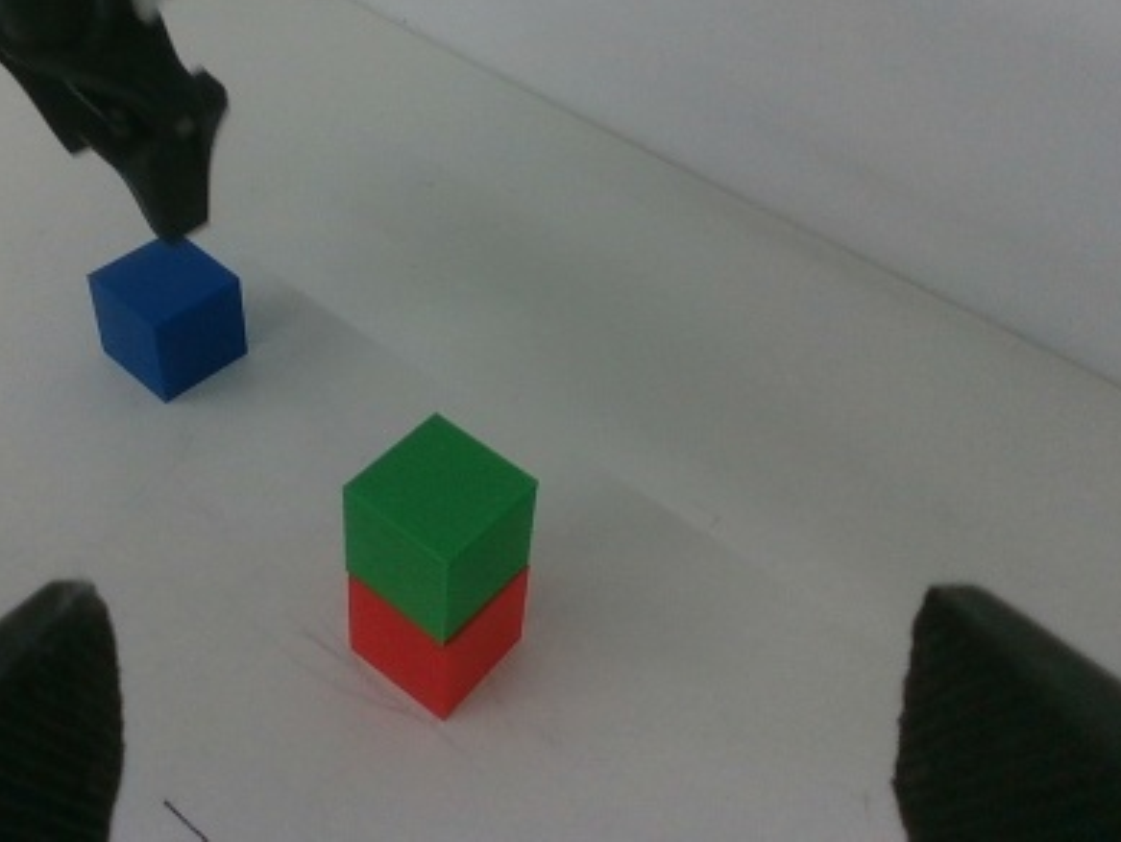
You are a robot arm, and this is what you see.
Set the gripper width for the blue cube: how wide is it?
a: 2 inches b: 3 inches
b
